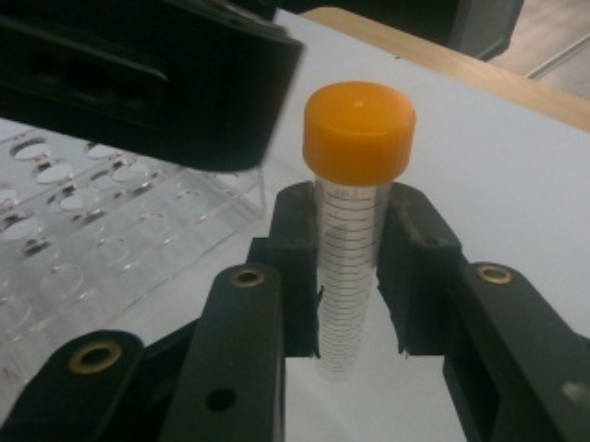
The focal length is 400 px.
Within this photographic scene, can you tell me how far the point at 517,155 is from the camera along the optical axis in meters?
0.298

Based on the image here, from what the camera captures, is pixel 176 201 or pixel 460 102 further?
pixel 460 102

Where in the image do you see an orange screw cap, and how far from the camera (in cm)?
(358, 137), 6.4 cm

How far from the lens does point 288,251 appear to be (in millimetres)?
78

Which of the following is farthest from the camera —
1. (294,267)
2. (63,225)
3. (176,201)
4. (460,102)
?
(460,102)

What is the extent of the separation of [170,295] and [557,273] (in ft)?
0.722

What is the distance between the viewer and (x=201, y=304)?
0.216 meters

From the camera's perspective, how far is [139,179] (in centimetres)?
18.5

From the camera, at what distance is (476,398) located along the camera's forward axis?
0.068 meters

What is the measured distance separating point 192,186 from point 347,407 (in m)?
0.132

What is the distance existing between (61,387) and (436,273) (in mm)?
63

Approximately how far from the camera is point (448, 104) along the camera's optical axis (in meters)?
0.349

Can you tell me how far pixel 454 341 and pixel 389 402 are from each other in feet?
0.390

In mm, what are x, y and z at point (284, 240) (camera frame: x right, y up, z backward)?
(-2, -4, -80)

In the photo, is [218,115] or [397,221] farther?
[397,221]

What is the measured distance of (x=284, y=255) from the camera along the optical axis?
0.078m

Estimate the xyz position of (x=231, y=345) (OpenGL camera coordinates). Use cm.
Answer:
(-0.9, -1.8, -5.7)

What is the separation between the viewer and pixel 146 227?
0.204 meters
